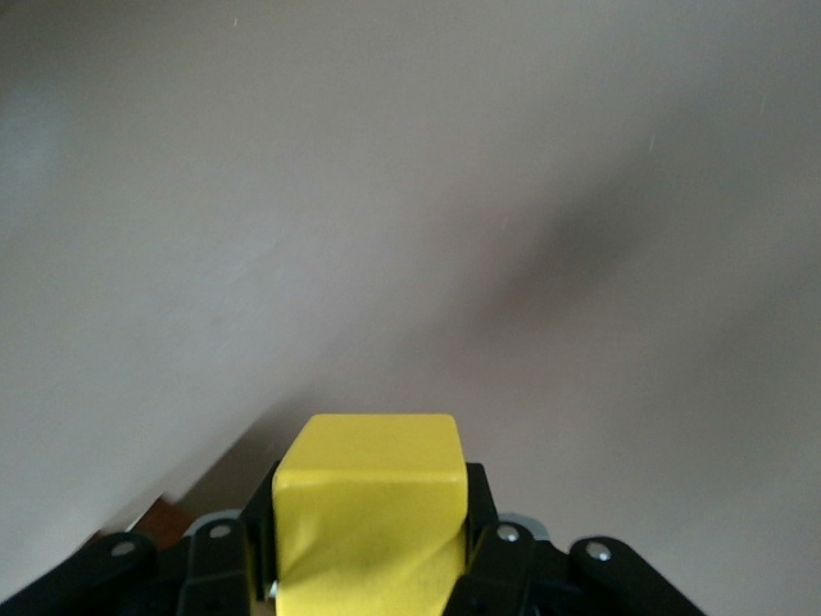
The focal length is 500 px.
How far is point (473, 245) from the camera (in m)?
0.405
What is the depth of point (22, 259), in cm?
40.6
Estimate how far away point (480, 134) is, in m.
0.389
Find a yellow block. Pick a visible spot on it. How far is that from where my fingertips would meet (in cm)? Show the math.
Where the fingertips would meet: at (381, 490), depth: about 16.4 cm
Yellow block: at (368, 487), depth: about 12.3 cm
Forward = object depth - fingertip depth = 12.3 - 16.4 = -4.1 cm
Right of the fingertips: about 0.0 cm
Down from the fingertips: about -1.6 cm
Total distance = sqrt(forward^2 + right^2 + down^2) = sqrt((-4.1)^2 + 0.0^2 + (-1.6)^2) = 4.4 cm
